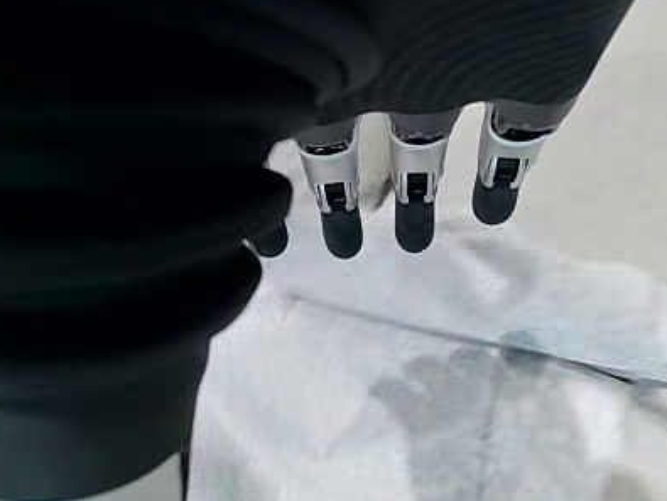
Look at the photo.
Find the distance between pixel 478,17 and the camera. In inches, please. Somewhere near 2.9 in.
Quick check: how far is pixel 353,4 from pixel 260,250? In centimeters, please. That's roughly 12.9 cm.
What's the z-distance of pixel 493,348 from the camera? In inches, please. I'd estimate 10.7 in.
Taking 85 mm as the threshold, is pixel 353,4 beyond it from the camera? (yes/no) No
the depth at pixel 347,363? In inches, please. Maybe 11.3 in.
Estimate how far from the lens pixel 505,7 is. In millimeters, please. That's 71 mm.
